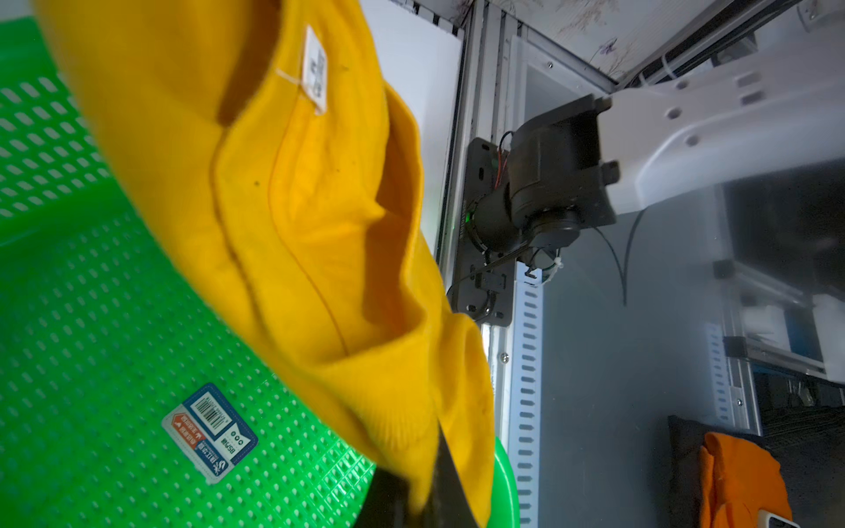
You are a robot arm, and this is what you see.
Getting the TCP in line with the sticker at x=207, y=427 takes 145 mm to the left and 100 mm down.
